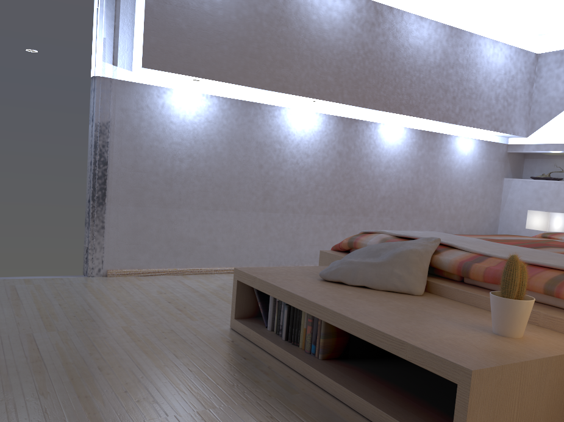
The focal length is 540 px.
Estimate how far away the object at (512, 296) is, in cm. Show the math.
Endpoints: (521, 260), (497, 334)
Physical size ≈ 26.1 cm
Size in pixels = √((521 − 497)² + (334 − 260)²) = 78 px
Depth = focal length × physical size ÷ size in pixels = 540 × 26.1 ÷ 78 = 180.7 cm
